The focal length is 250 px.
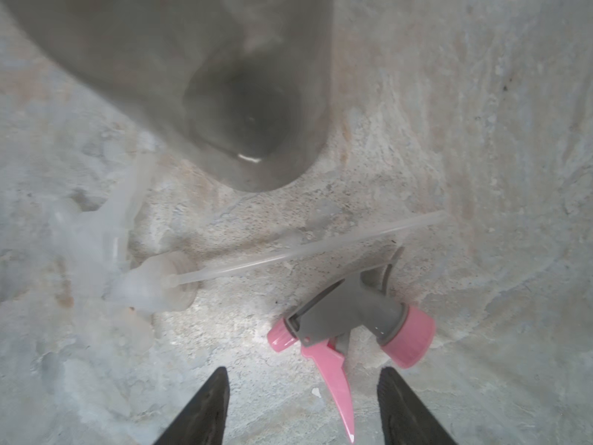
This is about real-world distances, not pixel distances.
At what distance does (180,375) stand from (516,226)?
23.0 centimetres

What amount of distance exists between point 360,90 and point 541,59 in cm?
10.9

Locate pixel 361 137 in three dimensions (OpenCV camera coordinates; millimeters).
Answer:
(39, -47, 151)

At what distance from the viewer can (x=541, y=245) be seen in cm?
14.9

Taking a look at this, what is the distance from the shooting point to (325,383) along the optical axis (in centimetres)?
14.1

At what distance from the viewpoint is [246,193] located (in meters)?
0.154

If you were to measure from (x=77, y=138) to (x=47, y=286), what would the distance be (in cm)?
9.0

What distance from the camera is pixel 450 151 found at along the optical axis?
0.149m

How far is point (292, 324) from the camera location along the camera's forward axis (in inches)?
5.62

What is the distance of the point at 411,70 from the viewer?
5.86 inches

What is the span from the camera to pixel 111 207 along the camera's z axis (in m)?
0.152

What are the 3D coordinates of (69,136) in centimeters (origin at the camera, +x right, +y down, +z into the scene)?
(-13.8, -4.8, 15.8)

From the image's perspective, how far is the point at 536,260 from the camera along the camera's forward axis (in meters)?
0.149

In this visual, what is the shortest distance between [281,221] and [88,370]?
0.157 m
